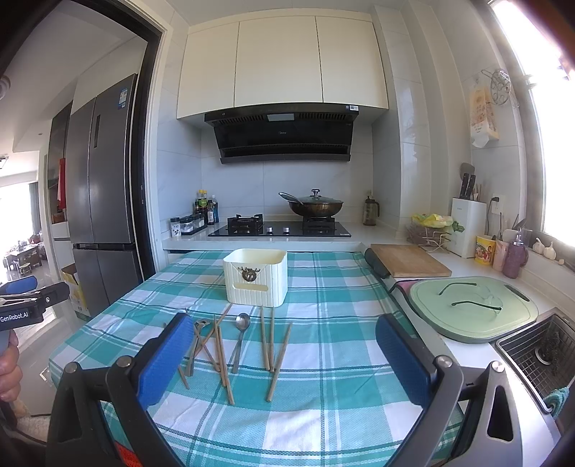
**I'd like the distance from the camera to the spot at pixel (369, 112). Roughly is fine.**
Estimated at 107 centimetres.

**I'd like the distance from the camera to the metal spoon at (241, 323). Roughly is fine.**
Estimated at 48 centimetres.

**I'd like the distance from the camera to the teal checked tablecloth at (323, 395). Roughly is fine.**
Estimated at 30 centimetres.

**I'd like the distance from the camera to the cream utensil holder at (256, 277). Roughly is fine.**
Estimated at 56 centimetres.

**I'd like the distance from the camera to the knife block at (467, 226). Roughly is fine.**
Estimated at 68 centimetres.

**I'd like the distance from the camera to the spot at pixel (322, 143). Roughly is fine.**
Estimated at 128 centimetres.

